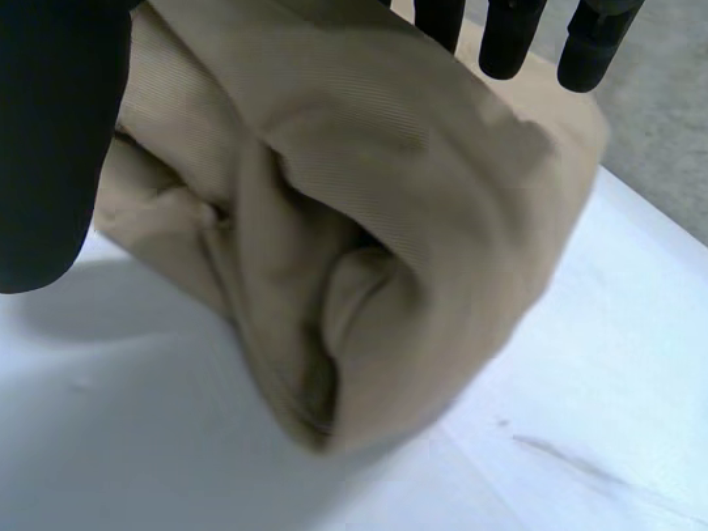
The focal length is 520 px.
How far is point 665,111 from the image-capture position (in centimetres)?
55.7

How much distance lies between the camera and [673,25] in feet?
1.764

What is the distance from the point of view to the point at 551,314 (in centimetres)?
22.7

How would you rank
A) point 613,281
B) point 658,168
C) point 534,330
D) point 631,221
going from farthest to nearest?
point 658,168 → point 631,221 → point 613,281 → point 534,330

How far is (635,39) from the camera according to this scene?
1.841 feet

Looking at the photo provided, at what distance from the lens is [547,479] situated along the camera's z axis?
0.151m

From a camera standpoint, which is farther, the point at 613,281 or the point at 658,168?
the point at 658,168

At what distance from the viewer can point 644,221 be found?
47.3 cm

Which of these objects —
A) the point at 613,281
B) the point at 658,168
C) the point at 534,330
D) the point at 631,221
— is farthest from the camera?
the point at 658,168

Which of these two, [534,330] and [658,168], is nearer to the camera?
[534,330]

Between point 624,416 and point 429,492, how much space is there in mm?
106

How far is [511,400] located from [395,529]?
65 millimetres

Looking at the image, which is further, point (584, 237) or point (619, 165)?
point (619, 165)

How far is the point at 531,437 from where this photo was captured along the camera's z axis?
161mm

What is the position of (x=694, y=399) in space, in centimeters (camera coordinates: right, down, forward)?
(15.2, 6.0, 23.5)

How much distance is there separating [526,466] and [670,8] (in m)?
0.581

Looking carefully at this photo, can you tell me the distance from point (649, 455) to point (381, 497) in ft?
0.374

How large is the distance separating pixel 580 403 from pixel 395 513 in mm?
95

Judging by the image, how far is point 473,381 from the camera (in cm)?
16.6

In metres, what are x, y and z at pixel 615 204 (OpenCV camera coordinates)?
(0.234, -0.055, 0.463)

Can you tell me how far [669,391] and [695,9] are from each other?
1.586 feet

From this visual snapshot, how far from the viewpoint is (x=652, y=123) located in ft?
1.859

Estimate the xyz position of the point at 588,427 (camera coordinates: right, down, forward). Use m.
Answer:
(0.080, 0.055, 0.179)
